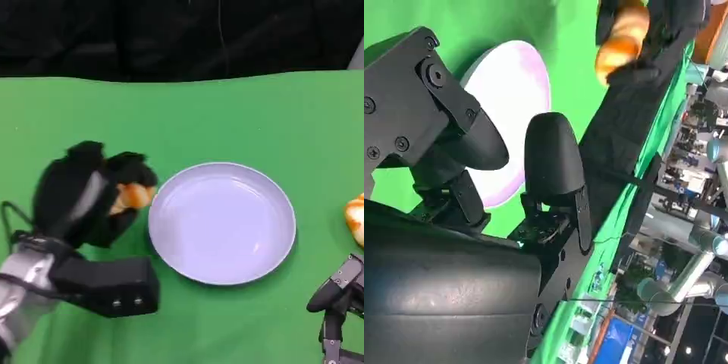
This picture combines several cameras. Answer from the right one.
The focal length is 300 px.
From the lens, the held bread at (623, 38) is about 28.4 centimetres away.
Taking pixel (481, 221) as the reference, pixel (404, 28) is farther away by 6.4 centimetres.
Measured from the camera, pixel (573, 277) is 10.6 centimetres away.
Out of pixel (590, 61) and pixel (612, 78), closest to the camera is pixel (612, 78).
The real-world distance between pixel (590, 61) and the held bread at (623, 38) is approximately 25.4 centimetres.
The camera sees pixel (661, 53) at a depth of 27.9 centimetres.
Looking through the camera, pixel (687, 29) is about 27.1 centimetres away.
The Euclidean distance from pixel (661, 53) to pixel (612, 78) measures 4.9 centimetres.
